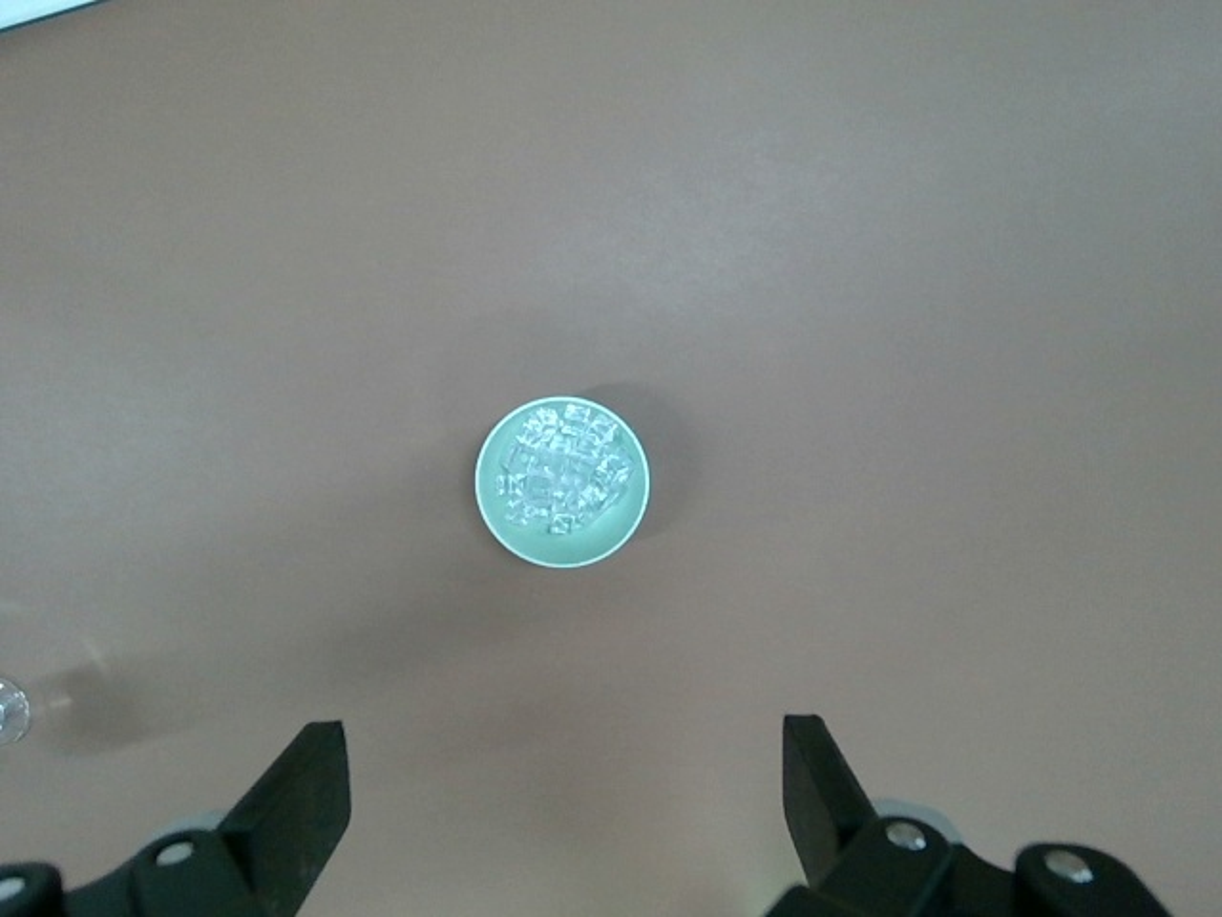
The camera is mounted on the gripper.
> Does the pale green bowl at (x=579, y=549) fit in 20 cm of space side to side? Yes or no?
yes
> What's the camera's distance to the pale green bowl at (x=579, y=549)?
It's about 23.6 in away.
